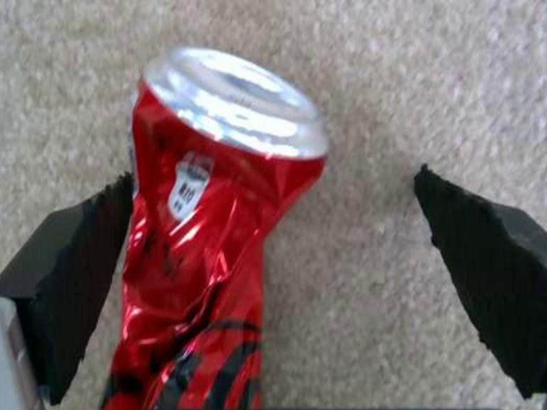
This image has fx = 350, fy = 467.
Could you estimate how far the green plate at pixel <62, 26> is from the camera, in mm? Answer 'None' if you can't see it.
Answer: None
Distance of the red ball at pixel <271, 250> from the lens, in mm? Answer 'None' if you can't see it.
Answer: None
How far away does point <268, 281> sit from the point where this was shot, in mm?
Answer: 130
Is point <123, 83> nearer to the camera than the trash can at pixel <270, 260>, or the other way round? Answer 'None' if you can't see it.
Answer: None
